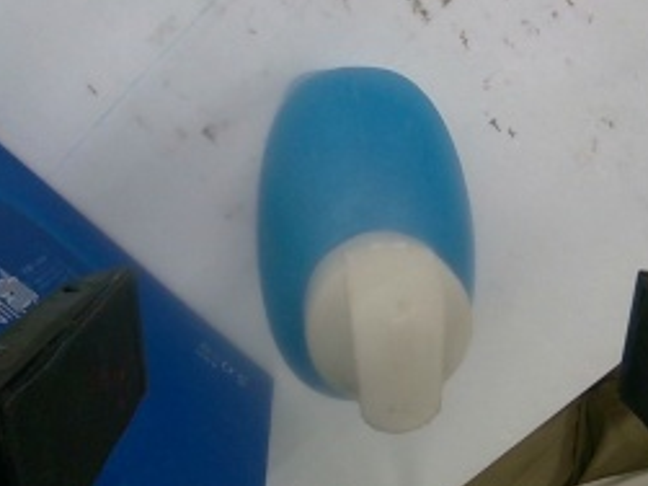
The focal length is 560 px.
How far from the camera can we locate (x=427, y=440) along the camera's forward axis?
0.338 m

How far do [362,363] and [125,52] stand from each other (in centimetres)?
22.4

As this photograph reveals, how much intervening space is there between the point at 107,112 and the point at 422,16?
0.523ft

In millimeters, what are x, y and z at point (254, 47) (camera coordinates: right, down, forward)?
(-33, -93, 271)

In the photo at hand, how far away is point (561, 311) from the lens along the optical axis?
321 millimetres

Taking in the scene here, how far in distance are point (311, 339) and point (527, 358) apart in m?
0.254

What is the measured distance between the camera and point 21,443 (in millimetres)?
63

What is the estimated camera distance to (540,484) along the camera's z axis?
0.479 m

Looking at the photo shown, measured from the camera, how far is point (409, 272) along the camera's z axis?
10.3cm

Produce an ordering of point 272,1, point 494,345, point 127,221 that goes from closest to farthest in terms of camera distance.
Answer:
point 272,1 → point 127,221 → point 494,345

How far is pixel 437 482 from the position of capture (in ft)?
1.140

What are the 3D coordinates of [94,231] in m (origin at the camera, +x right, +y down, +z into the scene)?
(-0.115, -0.006, 0.280)

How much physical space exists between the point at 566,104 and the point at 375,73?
4.07 inches

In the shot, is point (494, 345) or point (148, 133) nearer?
point (148, 133)

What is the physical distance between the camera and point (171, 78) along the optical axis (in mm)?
272

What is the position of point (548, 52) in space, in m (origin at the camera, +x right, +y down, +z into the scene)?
(0.112, -0.095, 0.281)

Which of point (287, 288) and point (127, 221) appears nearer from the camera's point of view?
point (287, 288)

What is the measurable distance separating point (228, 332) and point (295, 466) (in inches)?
3.81

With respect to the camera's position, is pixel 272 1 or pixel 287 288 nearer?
pixel 287 288

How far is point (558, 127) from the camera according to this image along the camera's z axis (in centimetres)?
29.2

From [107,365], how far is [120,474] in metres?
0.101

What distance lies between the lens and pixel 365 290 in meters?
0.103

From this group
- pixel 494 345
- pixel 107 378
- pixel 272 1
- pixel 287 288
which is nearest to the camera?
pixel 107 378
